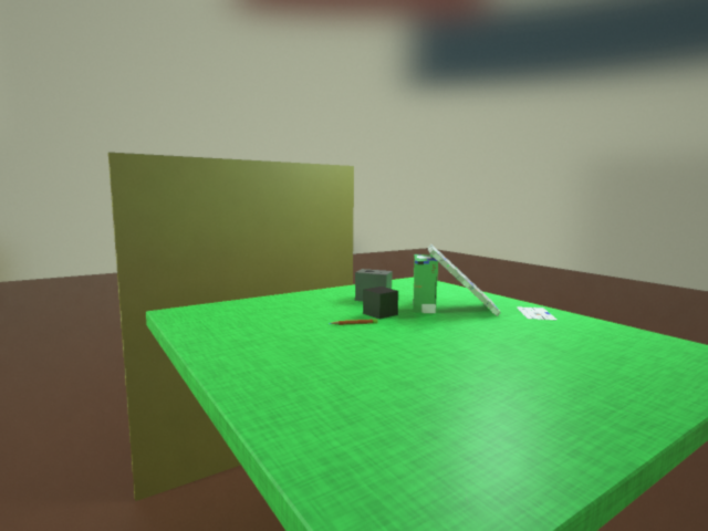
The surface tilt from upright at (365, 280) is 0°.
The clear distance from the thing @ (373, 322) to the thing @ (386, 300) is 0.9 inches.
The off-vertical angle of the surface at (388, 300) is 0°.
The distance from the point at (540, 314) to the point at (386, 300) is 12.2 inches.
